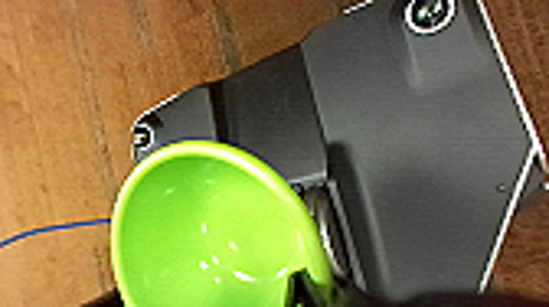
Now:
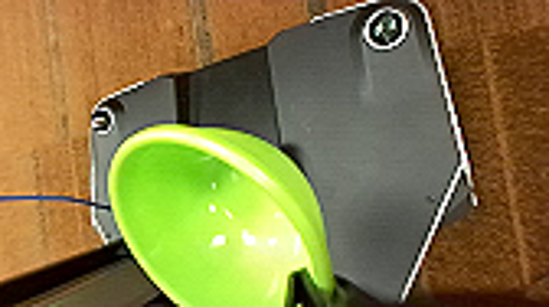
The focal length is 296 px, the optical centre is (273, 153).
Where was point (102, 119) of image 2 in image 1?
[142, 135]
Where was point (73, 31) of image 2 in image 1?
[105, 53]
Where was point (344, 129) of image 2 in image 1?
[393, 121]
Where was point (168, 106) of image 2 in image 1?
[205, 116]
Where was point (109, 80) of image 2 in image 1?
[142, 96]
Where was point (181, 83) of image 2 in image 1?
[215, 92]
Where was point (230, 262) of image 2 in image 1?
hidden
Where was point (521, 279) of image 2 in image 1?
out of view
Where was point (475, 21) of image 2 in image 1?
out of view
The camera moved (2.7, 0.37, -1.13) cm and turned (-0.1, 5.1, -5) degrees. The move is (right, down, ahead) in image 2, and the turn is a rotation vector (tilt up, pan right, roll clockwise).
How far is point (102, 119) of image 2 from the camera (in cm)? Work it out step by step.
Same point in image 1: (142, 135)
Lens distortion: small
Without the rotation = (142, 135) rotated by (0.1, -5.1, 5) degrees = (111, 121)
Parallax in x = 111 - 102 = 9 px, too small to triangulate
Depth by eye: about 59.2 cm
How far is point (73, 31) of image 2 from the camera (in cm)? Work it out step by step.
Same point in image 1: (105, 53)
Lens distortion: small
Without the rotation = (105, 53) rotated by (0.1, -5.1, 5) degrees = (78, 31)
Parallax in x = 78 - 73 = 5 px, too small to triangulate
Depth by eye: about 102.9 cm
